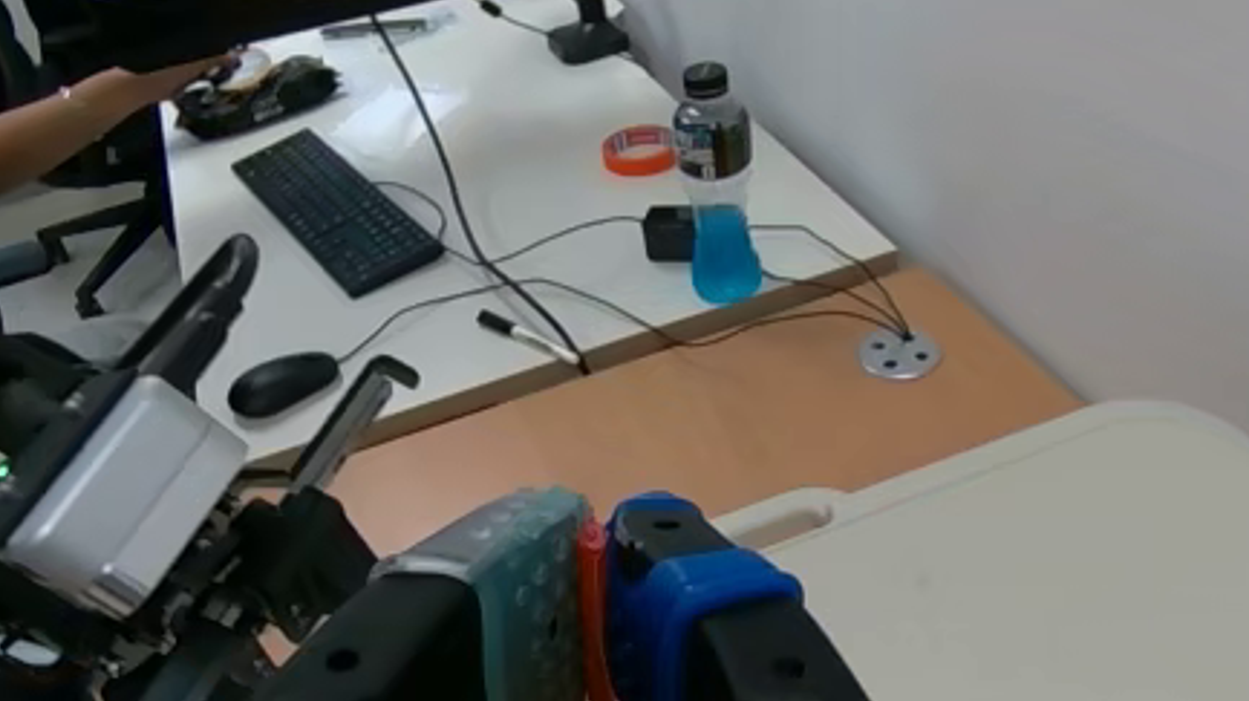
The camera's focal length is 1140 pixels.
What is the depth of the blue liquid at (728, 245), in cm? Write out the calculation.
Physical size ≈ 9.2 cm
Edges: (728, 206), (728, 301)
Size in the image = 301 - 206 = 95 px
Depth = focal length · physical size / size in the image = 1140 · 9.2 / 95 = 110.4 cm
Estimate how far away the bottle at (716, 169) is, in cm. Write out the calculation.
Physical size ≈ 22.7 cm
Edges: (708, 63), (726, 302)
Size in the image = √((726 - 708)² + (302 - 63)²) = 240 px
Depth = focal length · physical size / size in the image = 1140 · 22.7 / 240 = 107.8 cm
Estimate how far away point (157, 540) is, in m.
0.233
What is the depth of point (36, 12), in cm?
228.8
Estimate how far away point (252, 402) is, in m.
1.036
